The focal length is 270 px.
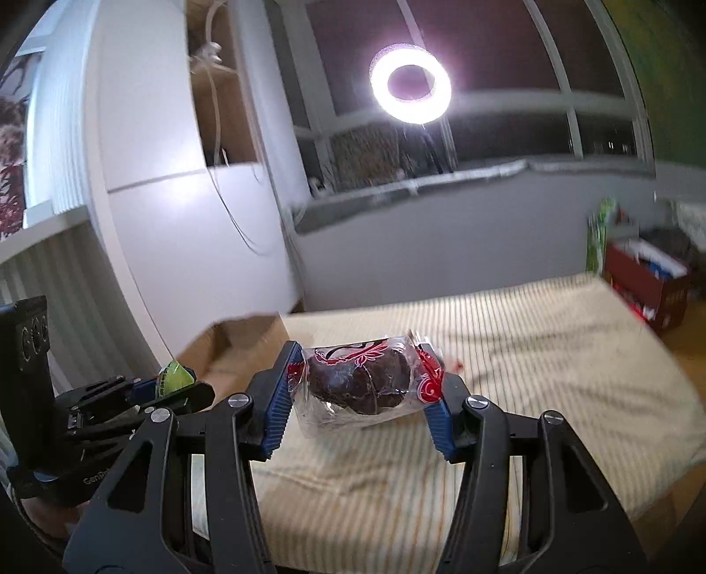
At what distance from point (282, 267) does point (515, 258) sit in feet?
2.56

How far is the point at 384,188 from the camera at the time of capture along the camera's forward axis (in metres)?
0.80

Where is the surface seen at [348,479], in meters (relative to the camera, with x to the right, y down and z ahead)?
(-0.004, 0.183, 0.201)

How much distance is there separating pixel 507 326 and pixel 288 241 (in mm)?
772

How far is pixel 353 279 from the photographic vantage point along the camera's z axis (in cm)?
94.2

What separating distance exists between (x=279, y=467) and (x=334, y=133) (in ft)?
5.05

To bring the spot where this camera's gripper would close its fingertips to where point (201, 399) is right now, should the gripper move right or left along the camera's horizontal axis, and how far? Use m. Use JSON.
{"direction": "left", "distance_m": 0.113}

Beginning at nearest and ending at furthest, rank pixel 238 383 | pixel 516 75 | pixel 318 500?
pixel 318 500, pixel 238 383, pixel 516 75

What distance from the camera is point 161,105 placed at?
41.3cm

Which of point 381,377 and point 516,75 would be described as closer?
point 381,377

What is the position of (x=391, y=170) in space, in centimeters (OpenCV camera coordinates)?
(20.4, -58.3, 135.9)

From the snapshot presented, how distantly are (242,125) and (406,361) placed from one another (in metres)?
0.97

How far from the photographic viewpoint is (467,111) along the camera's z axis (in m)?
1.20

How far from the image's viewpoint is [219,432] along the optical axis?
2.39 inches

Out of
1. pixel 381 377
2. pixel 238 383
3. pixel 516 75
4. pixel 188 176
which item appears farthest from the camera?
pixel 516 75

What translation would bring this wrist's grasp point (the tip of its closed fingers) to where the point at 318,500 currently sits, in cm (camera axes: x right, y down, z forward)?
(-3.2, 16.1, 5.3)

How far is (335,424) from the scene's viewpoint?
0.307ft

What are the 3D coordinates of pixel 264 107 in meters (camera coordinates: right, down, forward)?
(-0.329, -0.639, 0.822)

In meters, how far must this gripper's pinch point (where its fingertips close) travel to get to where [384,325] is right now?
0.32

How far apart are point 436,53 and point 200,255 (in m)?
1.58

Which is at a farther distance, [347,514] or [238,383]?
[238,383]

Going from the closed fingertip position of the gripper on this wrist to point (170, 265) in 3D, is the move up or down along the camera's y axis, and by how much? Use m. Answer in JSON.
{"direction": "up", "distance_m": 0.067}

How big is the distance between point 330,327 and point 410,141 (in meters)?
1.21

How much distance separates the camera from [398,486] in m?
0.18

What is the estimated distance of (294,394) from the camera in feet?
0.33

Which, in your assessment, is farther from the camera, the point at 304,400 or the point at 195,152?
the point at 195,152

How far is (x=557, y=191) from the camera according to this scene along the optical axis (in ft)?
2.14
